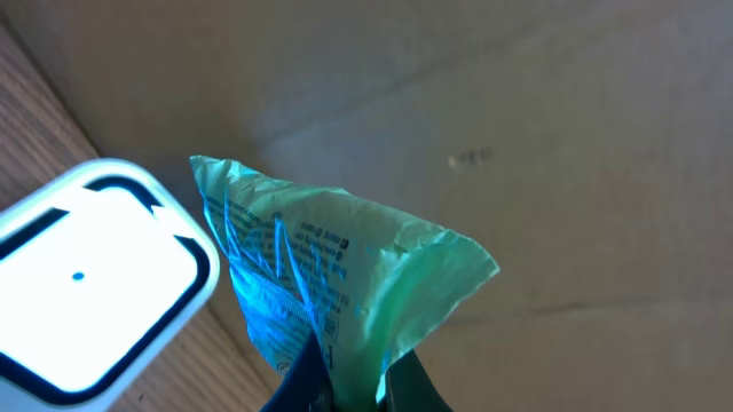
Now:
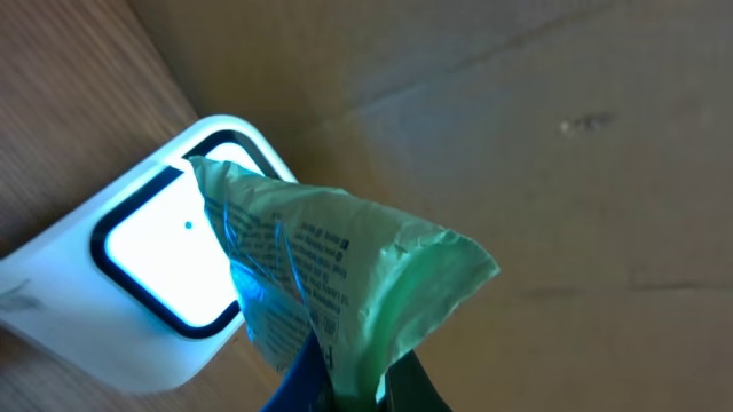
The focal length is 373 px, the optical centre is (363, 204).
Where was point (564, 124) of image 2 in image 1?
[451, 159]
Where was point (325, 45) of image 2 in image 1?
[225, 86]
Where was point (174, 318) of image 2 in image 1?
[45, 384]
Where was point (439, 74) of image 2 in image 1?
[334, 115]
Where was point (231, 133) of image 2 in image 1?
[121, 179]
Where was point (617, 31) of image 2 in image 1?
[485, 76]
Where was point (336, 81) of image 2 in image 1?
[238, 122]
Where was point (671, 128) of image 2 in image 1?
[541, 162]
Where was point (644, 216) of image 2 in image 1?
[530, 243]
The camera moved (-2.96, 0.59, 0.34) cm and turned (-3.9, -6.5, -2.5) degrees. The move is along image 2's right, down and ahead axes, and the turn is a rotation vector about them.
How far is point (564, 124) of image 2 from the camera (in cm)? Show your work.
Match in image 1: (451, 159)
Lens distortion: small
With the camera's turn undone = (451, 159) rotated by (3.9, 6.5, 2.5) degrees = (501, 136)
Parallax in x = 501 - 564 = -63 px
Pixels from centre = 501 - 363 = 138 px
Depth = (focal length * move right - pixels from centre * move ahead) / parallax = (373 * (-2.96) - 138 * 0.34) / (-63) = (-1104.08 - 46.92) / (-63) = -1151 / (-63) = 18.3 cm
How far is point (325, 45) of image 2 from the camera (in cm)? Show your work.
Match in image 1: (225, 86)
Lens distortion: small
With the camera's turn undone = (225, 86) rotated by (3.9, 6.5, 2.5) degrees = (274, 57)
Parallax in x = 274 - 325 = -51 px
Pixels from centre = 274 - 363 = -89 px
Depth = (focal length * move right - pixels from centre * move ahead) / parallax = (373 * (-2.96) - (-89) * 0.34) / (-51) = (-1104.08 - (-30.26)) / (-51) = -1073.82 / (-51) = 21.1 cm
